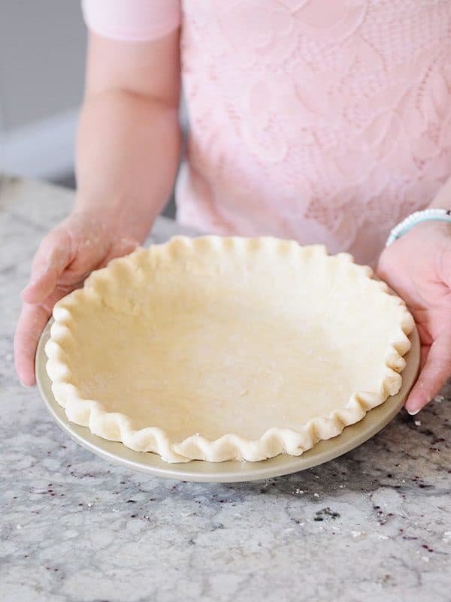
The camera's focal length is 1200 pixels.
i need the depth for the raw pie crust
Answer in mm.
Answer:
873
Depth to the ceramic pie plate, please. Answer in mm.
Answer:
743
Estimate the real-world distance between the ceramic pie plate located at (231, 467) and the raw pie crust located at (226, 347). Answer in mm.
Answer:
147
